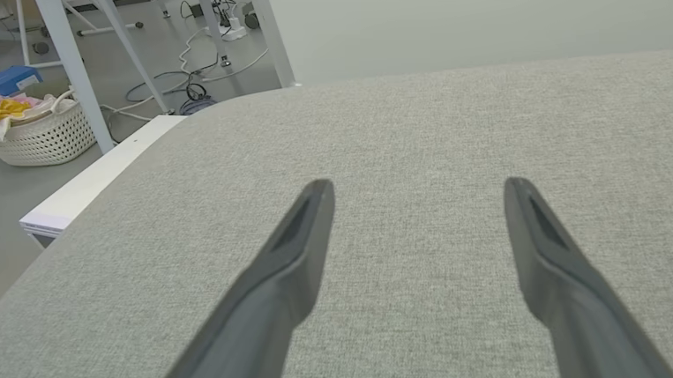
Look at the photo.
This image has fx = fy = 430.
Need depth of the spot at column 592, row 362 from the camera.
From the lens, the spot at column 592, row 362 is about 6.2 cm away.
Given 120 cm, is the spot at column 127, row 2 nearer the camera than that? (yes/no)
no
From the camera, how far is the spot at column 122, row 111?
From the lens, the spot at column 122, row 111 is about 151.8 cm away.
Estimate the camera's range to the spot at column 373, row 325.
The range from the camera to the spot at column 373, row 325 is 21.2 cm.
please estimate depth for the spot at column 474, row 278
The depth of the spot at column 474, row 278 is 21.2 cm.
